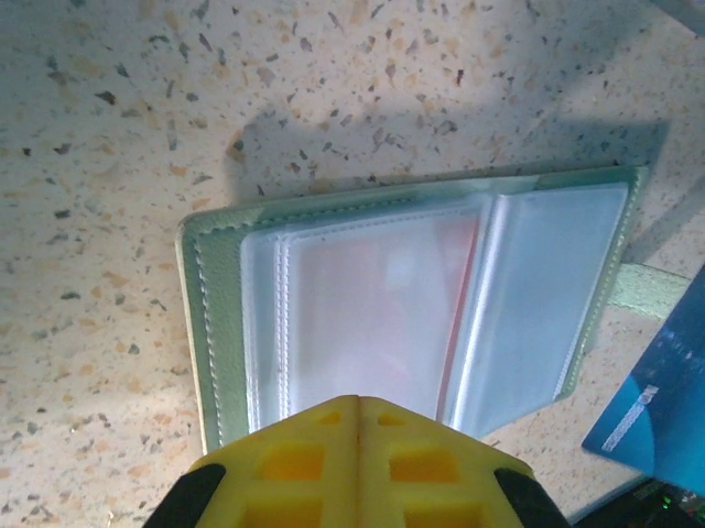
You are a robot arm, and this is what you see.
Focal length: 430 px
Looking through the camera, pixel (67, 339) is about 82 millimeters away.
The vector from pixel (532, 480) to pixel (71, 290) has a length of 84 millimeters.
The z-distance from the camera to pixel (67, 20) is 64 millimeters.
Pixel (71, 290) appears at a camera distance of 79 millimeters.
